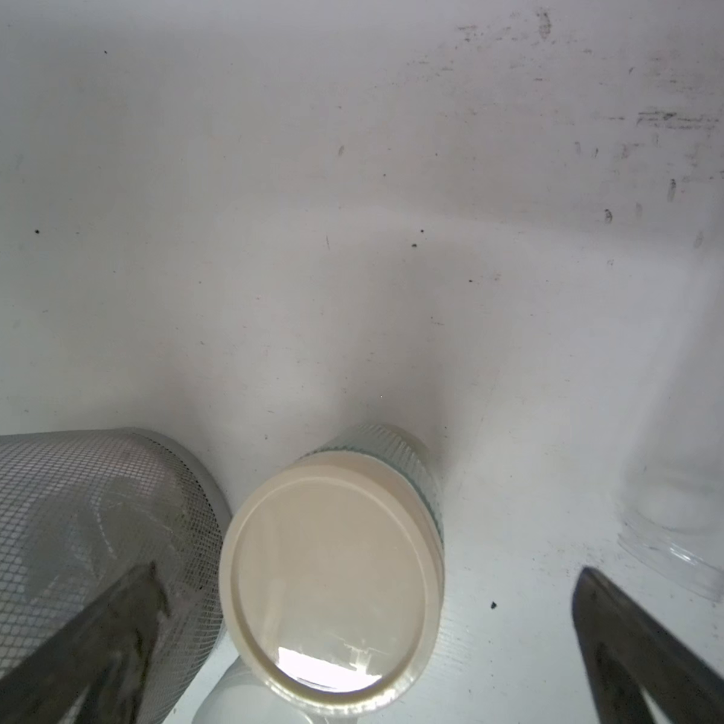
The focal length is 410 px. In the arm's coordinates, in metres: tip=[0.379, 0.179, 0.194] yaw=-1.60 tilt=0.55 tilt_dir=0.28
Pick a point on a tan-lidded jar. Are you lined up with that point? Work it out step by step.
Tan-lidded jar: pixel (333, 583)
Where the gripper would land: (386, 532)
Offset right in the image ≈ -0.018 m
Offset up in the image ≈ -0.018 m
Image right, in the arm's axes = (cos(yaw), sin(yaw)) = (cos(-1.60), sin(-1.60)) = (-0.029, -1.000)
Image up, in the arm's axes = (-sin(yaw), cos(yaw)) = (1.000, -0.029)
Move = offset right × image right + offset up × image up = -0.018 × (-0.029, -1.000) + (-0.018) × (1.000, -0.029) = (-0.017, 0.019) m
New position = tip + move = (0.379, 0.179) + (-0.017, 0.019) = (0.362, 0.198) m
Distance to move = √((-0.017)² + 0.019²) = 0.025 m
Lined up (within 0.02 m)? 0.025 ≥ 0.02, so no
